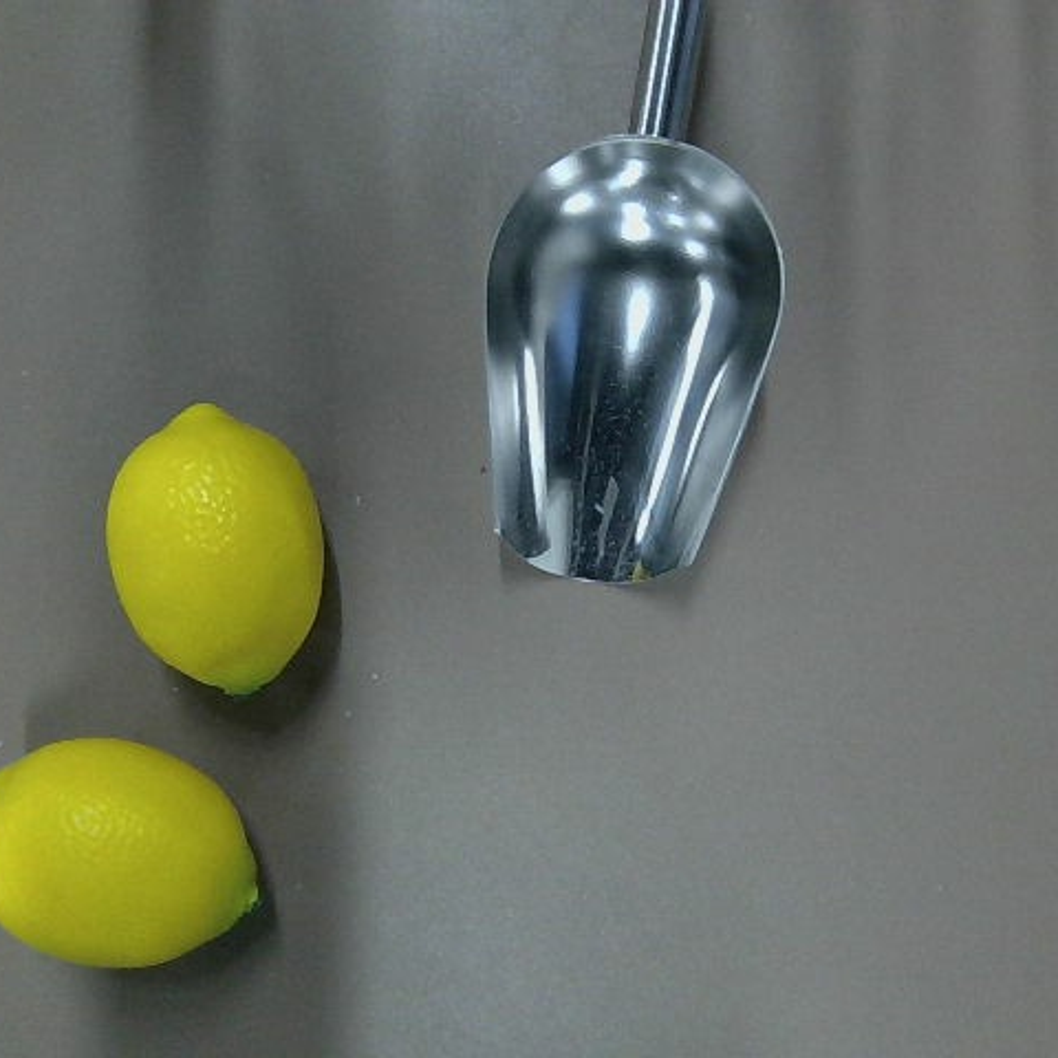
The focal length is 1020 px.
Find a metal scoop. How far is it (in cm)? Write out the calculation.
Position in the image: (635, 287)
Endpoints: (634, 109), (634, 580)
Size in pixels = 580 - 109 = 471 px
True size ~ 15.9 cm
Depth = focal length * true size / size in pixels = 1020 * 15.9 / 471 = 34.4 cm
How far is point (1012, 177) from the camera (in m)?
0.377
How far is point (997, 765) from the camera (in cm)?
38.0
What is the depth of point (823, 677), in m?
0.377
